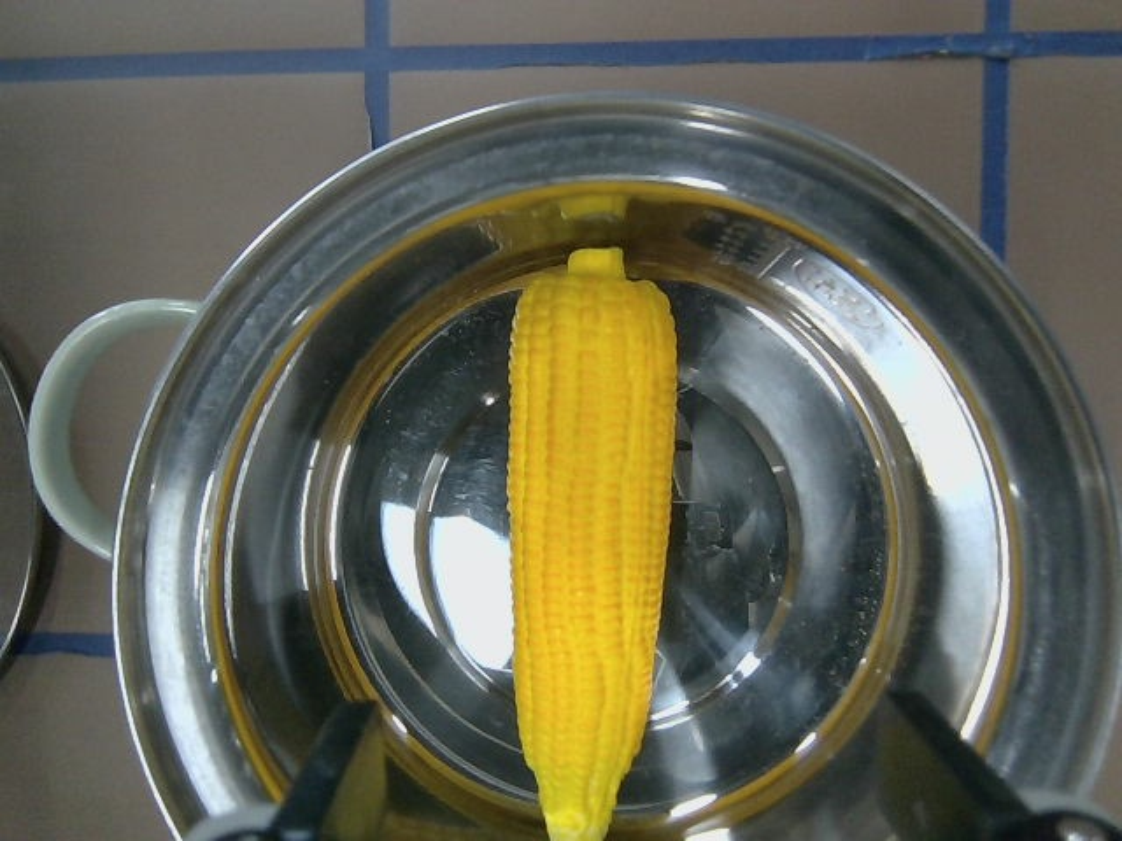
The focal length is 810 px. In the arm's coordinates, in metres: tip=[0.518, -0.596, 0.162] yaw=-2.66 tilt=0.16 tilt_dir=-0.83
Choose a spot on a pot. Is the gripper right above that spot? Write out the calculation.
Pot: pixel (898, 515)
Where the gripper would land: (620, 638)
Error right in the image ~ 0.082 m
Error up in the image ~ 0.033 m
Image right, in the arm's axes = (cos(yaw), sin(yaw)) = (cos(-2.66), sin(-2.66)) = (-0.886, -0.463)
Image up, in the arm's axes = (-sin(yaw), cos(yaw)) = (0.463, -0.886)
Move = error right * image right + error up * image up = 0.082 * (-0.886, -0.463) + 0.033 * (0.463, -0.886) = (-0.057, -0.067) m
Target = tip + move = (0.518, -0.596) + (-0.057, -0.067) = (0.461, -0.663) m
Distance to move = sqrt((-0.057)**2 + (-0.067)**2) = 0.088 m
Lined up (within 0.02 m)? 0.088 >= 0.02, so no
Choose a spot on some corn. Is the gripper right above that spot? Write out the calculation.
Corn: pixel (593, 346)
Where the gripper would land: (620, 638)
Error right in the image ~ -0.006 m
Error up in the image ~ 0.082 m
Image right, in the arm's axes = (cos(yaw), sin(yaw)) = (cos(-2.66), sin(-2.66)) = (-0.886, -0.463)
Image up, in the arm's axes = (-sin(yaw), cos(yaw)) = (0.463, -0.886)
Move = error right * image right + error up * image up = -0.006 * (-0.886, -0.463) + 0.082 * (0.463, -0.886) = (0.043, -0.070) m
Target = tip + move = (0.518, -0.596) + (0.043, -0.070) = (0.561, -0.666) m
Distance to move = sqrt(0.043**2 + (-0.070)**2) = 0.082 m
Lined up (within 0.02 m)? 0.082 >= 0.02, so no
